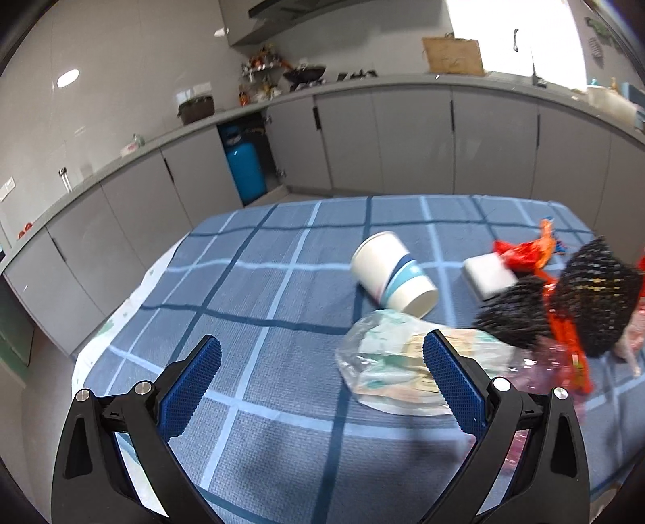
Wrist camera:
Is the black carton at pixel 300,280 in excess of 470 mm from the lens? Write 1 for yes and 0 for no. not in view
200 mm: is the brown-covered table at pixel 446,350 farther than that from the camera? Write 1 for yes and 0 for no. brown-covered table not found
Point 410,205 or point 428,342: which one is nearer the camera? point 428,342
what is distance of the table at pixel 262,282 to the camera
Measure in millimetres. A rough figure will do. 349 mm
